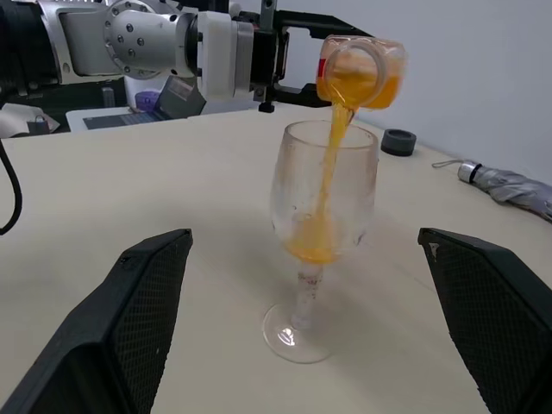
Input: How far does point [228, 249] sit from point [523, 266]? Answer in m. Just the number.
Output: 0.315
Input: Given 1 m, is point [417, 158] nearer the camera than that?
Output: Yes
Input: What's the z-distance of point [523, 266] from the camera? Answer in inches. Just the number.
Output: 2.8
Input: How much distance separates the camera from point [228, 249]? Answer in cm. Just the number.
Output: 36.8
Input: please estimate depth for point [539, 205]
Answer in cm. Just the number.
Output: 46.5
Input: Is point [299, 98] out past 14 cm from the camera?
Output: Yes
